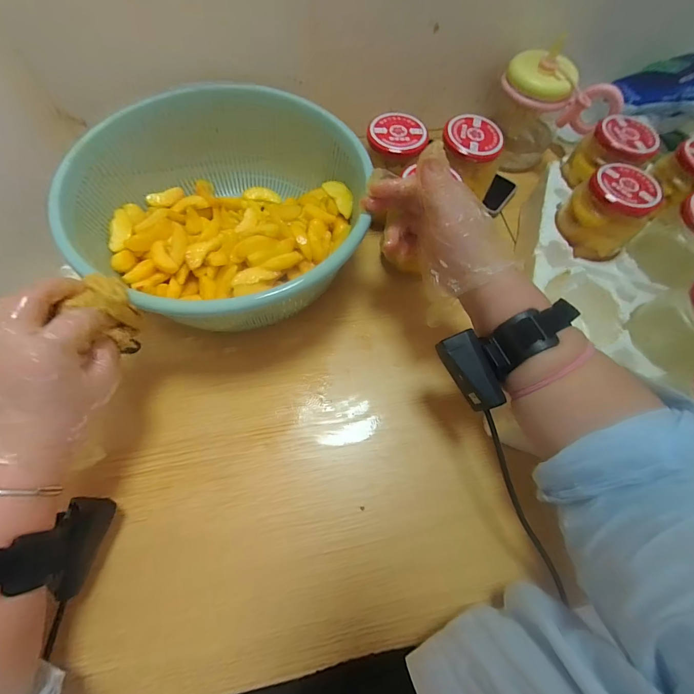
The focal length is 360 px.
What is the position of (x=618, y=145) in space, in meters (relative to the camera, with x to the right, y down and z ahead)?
(0.317, -0.234, 0.414)

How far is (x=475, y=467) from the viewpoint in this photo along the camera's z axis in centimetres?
37.2

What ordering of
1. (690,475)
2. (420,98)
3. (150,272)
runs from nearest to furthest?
(690,475)
(150,272)
(420,98)

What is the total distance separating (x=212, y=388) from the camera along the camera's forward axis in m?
0.400

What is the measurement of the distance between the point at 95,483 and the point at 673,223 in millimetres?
661

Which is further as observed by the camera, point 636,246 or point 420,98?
point 420,98

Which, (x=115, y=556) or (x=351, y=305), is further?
(x=351, y=305)

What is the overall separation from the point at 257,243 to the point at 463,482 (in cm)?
33.8

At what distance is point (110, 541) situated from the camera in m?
0.327

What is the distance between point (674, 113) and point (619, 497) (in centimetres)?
61.0

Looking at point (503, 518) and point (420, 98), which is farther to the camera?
point (420, 98)

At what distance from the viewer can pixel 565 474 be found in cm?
27.0

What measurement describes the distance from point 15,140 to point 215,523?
1.735 ft

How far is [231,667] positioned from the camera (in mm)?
294

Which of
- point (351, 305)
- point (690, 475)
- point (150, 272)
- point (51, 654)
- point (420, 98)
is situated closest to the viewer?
point (690, 475)

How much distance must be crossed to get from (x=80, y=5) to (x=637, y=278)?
0.771m

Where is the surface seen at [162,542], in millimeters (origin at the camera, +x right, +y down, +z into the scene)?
(-173, 183, 334)

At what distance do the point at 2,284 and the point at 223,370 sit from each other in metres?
0.302

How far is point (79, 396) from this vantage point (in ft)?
0.857

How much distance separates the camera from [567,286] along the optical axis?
426 millimetres

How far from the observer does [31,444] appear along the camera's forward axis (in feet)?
0.789

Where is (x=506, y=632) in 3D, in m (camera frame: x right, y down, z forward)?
(0.111, 0.199, 0.248)

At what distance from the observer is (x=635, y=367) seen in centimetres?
36.8
